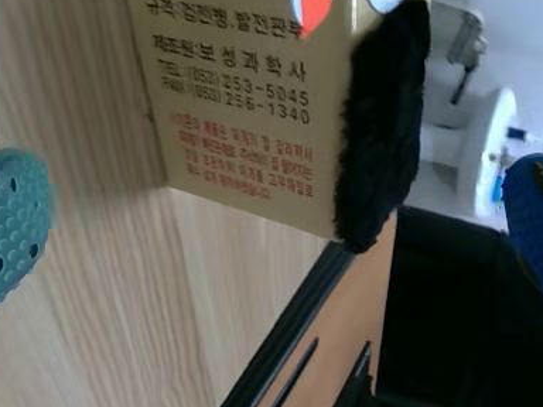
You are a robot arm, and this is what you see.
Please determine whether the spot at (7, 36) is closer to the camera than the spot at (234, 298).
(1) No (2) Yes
2
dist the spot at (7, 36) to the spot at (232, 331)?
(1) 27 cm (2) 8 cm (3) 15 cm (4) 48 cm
1
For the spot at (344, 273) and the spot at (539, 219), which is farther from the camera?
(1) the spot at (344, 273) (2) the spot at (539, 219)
1
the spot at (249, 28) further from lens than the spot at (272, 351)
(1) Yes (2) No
2
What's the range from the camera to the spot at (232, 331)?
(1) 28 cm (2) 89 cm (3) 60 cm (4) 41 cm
4
